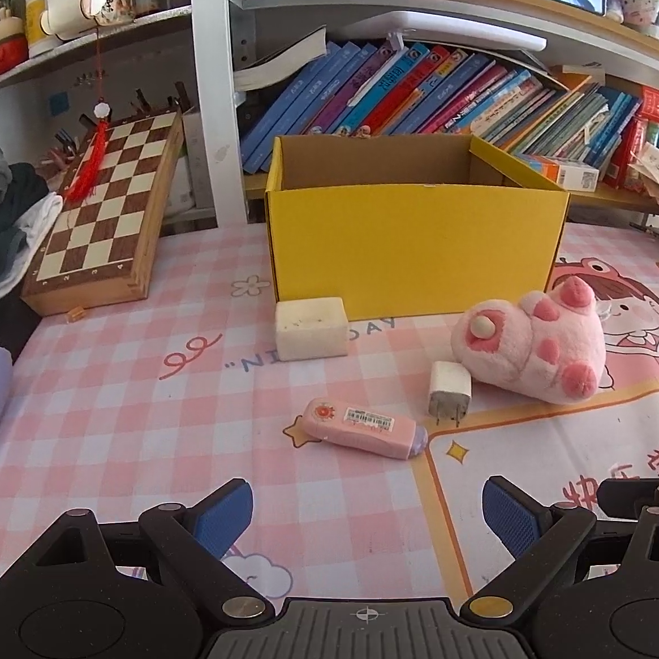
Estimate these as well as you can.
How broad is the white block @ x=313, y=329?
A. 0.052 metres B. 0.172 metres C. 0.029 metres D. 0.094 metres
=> A.
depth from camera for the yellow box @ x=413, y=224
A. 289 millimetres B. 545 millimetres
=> A.
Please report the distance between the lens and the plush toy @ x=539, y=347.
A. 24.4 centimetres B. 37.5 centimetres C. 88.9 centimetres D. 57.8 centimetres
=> A.
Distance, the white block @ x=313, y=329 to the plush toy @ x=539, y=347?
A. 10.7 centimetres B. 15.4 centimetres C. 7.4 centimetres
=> B.
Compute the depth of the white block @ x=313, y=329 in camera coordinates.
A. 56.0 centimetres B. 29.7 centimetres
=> B.
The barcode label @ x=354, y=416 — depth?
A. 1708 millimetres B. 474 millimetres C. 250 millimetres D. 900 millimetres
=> C.
